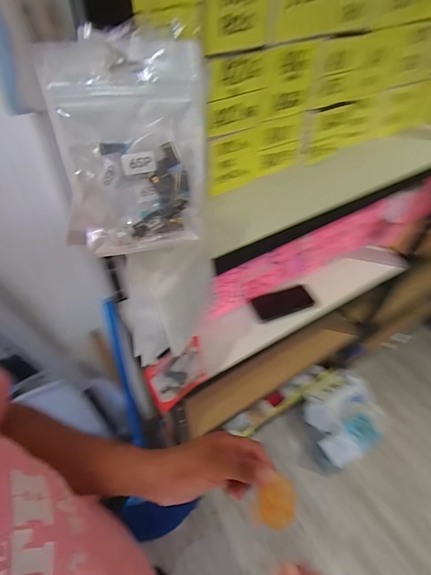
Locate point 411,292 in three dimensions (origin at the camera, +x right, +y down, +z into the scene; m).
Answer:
(0.776, 0.019, 1.294)

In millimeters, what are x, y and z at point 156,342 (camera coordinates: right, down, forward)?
(-71, 67, 398)

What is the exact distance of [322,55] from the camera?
46.7 centimetres

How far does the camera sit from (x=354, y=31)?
47.3 centimetres

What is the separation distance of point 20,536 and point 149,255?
0.24 meters

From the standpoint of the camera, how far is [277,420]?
4.748 feet

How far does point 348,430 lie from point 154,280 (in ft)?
3.89

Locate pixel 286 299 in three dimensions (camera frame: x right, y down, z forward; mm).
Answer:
(183, 32, 849)

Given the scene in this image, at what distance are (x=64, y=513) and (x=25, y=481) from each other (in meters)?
0.04

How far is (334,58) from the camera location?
1.579ft

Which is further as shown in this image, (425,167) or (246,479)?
(425,167)

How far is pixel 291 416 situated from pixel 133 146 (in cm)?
143.4

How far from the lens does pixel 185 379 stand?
1.880 ft

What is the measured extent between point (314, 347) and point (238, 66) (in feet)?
2.97

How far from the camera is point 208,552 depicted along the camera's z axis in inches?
45.50

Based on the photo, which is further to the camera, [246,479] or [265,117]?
[265,117]

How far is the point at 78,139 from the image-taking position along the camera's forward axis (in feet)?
0.75

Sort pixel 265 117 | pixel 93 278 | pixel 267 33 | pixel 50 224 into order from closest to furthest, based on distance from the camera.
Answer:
pixel 267 33 < pixel 265 117 < pixel 50 224 < pixel 93 278

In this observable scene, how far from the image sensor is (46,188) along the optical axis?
52.5 centimetres

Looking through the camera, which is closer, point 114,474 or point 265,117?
point 114,474

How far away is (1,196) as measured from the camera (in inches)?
21.48

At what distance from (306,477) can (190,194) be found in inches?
55.34

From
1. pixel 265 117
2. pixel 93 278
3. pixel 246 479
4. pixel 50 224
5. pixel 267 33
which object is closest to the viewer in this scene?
pixel 246 479
